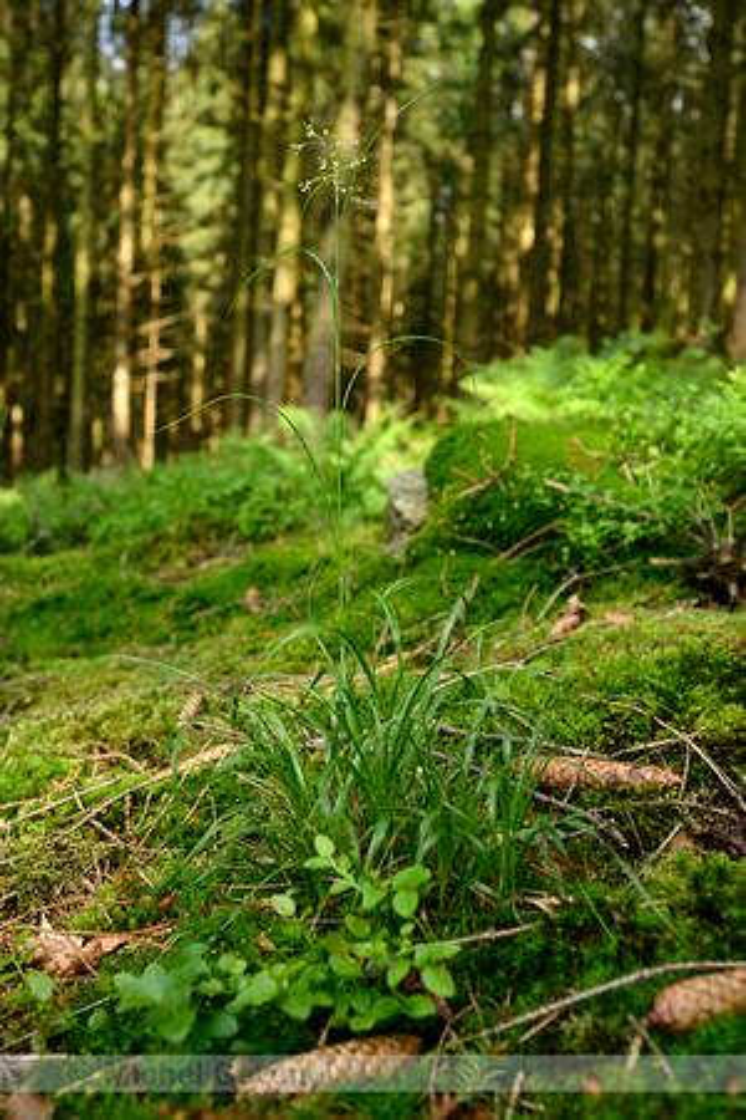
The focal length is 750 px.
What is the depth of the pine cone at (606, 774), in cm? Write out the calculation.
Edge pixels: (532, 774), (678, 775)
Physical size ≈ 35.2 cm
Apparent size = sqrt((678 - 532)^2 + (775 - 774)^2) = 146 px
Depth = focal length * physical size / apparent size = 750 * 35.2 / 146 = 180.8 cm
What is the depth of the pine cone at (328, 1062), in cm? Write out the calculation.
Edge pixels: (236, 1088), (421, 1050)
Physical size ≈ 30.1 cm
Apparent size = sqrt((421 - 236)^2 + (1088 - 1050)^2) = 189 px
Depth = focal length * physical size / apparent size = 750 * 30.1 / 189 = 119.4 cm
